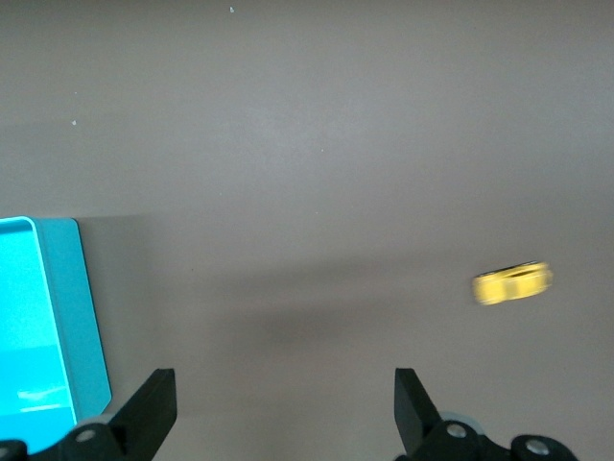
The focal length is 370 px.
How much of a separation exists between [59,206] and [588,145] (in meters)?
0.810

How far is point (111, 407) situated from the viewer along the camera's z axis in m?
0.604

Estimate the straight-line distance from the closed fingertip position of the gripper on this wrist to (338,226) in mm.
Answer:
417

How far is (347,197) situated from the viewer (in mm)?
566

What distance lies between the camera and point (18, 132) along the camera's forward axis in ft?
1.789

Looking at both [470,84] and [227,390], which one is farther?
[227,390]

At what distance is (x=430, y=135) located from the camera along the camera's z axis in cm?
55.6

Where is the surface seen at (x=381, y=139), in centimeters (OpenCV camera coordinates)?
(10.7, -14.2, 55.5)

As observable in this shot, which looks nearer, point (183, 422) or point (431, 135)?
point (431, 135)

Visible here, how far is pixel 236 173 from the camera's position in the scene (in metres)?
0.558

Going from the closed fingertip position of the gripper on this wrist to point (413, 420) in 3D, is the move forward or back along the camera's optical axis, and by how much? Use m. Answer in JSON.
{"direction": "back", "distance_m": 0.043}

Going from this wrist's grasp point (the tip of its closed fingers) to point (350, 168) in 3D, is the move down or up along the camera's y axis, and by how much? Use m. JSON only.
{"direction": "up", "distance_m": 0.162}

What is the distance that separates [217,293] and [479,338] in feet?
1.399

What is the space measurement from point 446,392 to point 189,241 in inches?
18.99

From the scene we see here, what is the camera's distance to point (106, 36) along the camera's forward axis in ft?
1.739

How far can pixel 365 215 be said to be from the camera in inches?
22.43

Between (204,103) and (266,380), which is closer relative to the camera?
(204,103)

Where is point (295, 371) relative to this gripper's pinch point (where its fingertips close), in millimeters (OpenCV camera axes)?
(-14, 159, 437)

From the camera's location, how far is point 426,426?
0.113 m

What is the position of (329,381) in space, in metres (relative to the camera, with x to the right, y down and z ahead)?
(0.032, 0.240, 0.605)

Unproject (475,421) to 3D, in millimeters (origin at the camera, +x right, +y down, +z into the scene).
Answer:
(277, 312, 617)

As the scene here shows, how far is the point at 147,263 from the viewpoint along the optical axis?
0.574 m

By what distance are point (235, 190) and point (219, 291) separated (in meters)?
0.159

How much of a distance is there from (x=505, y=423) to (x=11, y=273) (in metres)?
0.834

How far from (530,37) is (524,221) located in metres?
0.270
